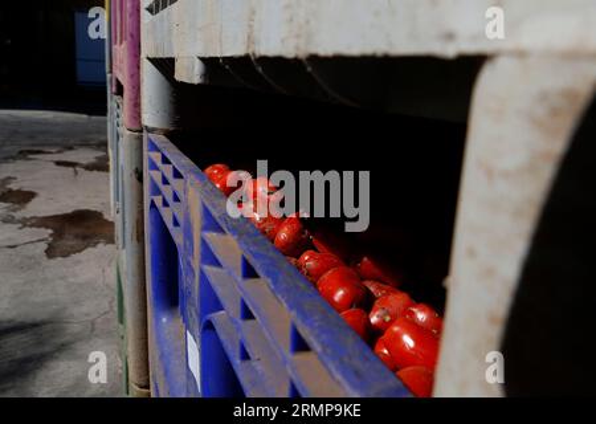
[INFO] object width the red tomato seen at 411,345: 4.7 cm.
